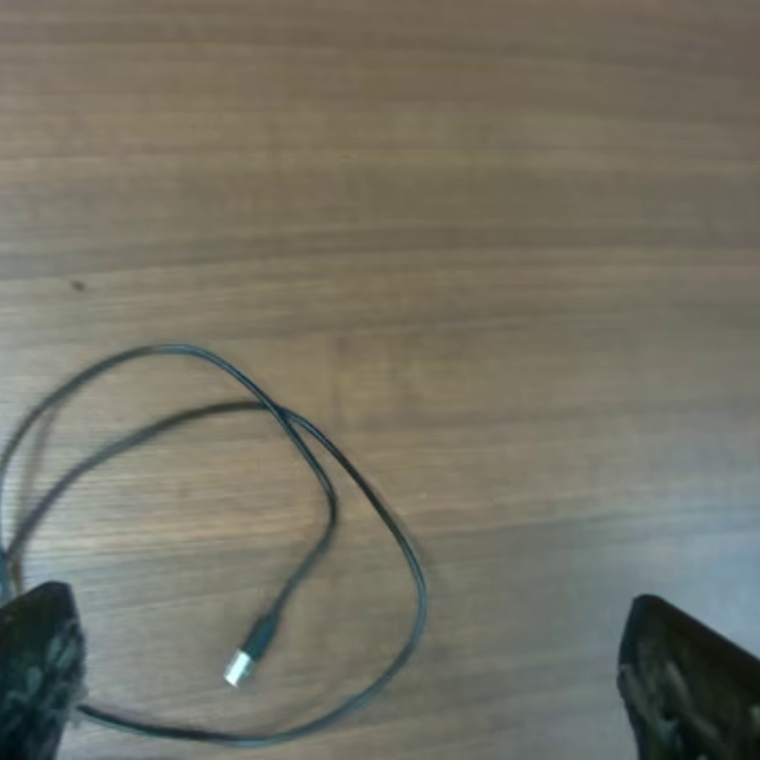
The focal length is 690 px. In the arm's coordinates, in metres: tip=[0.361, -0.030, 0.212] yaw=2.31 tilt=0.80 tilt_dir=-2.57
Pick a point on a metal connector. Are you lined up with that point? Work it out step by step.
Metal connector: at (239, 668)
Going straight down, the gripper lands at: (273, 618)
Error right in the image ≈ -0.014 m
Error up in the image ≈ -0.020 m
Image right, in the arm's axes = (cos(yaw), sin(yaw)) = (cos(2.31), sin(2.31)) = (-0.674, 0.739)
Image up, in the arm's axes = (-sin(yaw), cos(yaw)) = (-0.739, -0.674)
Move = error right × image right + error up × image up = -0.014 × (-0.674, 0.739) + (-0.020) × (-0.739, -0.674) = (0.024, 0.003) m
New position = tip + move = (0.361, -0.030) + (0.024, 0.003) = (0.385, -0.027) m
Distance to move = √(0.024² + 0.003²) = 0.024 m
Lined up (within 0.02 m)? 0.024 ≥ 0.02, so no
